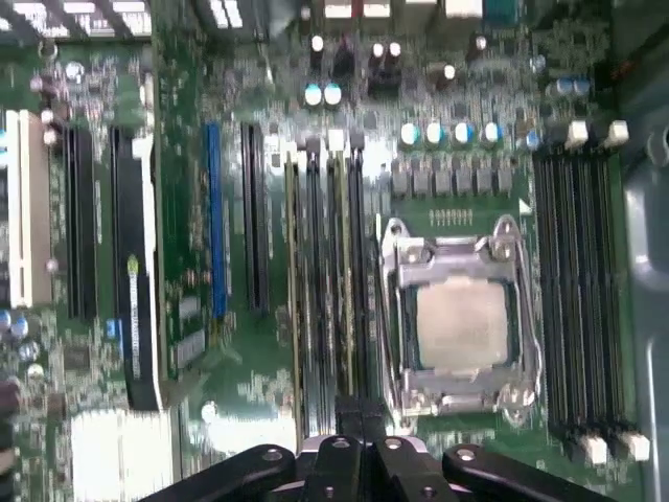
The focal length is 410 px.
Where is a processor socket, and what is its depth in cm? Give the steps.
Position in the image: (461, 324)
Edge pixels: (457, 238), (462, 411)
Span in the image = sqrt((462 - 457)^2 + (411 - 238)^2) = 173 px
Real span ≈ 8.4 cm
Depth = focal length * real span / span in the image = 410 * 8.4 / 173 = 19.9 cm
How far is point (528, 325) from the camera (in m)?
0.203
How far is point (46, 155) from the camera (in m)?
0.191
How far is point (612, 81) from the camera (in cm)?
21.0
